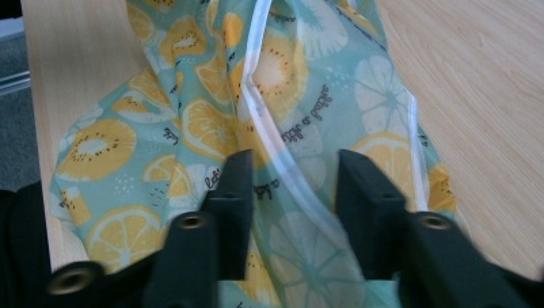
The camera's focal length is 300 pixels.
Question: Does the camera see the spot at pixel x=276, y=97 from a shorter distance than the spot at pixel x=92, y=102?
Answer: yes

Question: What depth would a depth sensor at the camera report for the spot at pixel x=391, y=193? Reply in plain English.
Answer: Maybe 75 millimetres.

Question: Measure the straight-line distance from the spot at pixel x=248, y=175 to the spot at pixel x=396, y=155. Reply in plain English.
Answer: Roughly 75 millimetres.

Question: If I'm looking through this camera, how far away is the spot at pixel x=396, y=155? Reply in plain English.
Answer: 129 millimetres.

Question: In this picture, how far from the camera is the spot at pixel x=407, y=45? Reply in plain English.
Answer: Around 298 millimetres.

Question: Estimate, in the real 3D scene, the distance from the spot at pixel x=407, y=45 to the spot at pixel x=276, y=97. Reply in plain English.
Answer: Roughly 235 millimetres.

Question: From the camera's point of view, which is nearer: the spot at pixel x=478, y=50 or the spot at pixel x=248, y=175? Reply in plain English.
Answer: Looks like the spot at pixel x=248, y=175.

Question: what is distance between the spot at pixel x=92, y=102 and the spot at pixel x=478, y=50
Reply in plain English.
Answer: Roughly 369 millimetres in a straight line.

